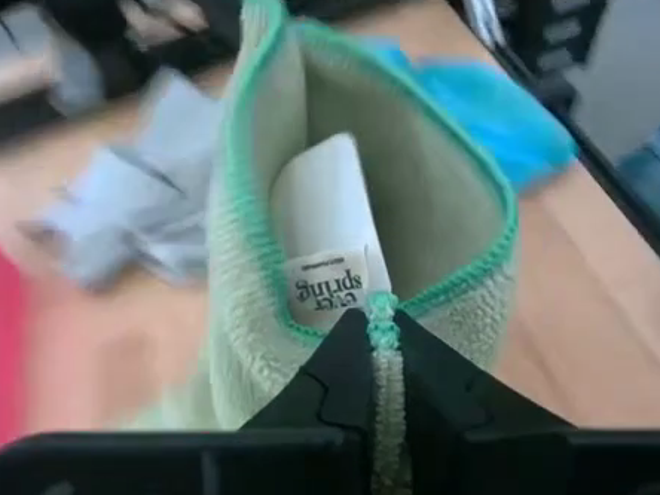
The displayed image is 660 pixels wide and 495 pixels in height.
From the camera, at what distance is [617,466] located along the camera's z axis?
0.035 meters

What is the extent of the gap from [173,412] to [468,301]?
29.3cm

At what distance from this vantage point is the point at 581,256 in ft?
1.138

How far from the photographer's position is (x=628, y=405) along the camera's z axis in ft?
0.954

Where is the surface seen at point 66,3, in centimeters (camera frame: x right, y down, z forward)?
(-25.2, -23.3, 45.7)

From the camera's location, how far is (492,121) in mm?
410

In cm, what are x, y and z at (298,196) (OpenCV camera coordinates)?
(-0.9, -1.4, 13.7)

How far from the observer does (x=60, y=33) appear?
0.488 metres

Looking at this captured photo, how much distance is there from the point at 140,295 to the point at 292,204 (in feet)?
1.012

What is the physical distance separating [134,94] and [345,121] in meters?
0.478

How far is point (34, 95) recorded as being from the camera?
1.857ft

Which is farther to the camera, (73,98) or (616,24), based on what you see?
(616,24)

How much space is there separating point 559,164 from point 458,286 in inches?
12.72

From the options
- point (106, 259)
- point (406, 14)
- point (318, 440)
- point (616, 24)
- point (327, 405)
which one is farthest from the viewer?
point (616, 24)

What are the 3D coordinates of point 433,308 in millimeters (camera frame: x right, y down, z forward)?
(23, 14, 109)

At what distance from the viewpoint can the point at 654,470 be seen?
0.036m

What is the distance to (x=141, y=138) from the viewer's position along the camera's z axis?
1.518 feet

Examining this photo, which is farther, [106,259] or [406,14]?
[406,14]

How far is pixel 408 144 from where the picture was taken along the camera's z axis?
0.143 m

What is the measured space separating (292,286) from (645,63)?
1.782 m

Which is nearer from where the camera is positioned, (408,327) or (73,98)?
(408,327)

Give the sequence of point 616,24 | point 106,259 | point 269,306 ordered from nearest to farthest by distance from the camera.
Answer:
1. point 269,306
2. point 106,259
3. point 616,24

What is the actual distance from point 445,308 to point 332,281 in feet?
0.088
